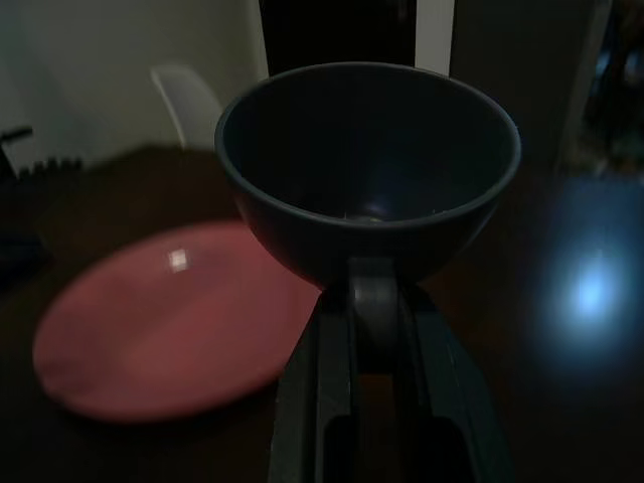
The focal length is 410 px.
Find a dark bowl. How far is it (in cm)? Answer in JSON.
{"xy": [354, 158], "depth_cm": 16.7}
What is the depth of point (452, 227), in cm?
9.6
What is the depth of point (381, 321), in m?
0.09
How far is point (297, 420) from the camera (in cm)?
6.7
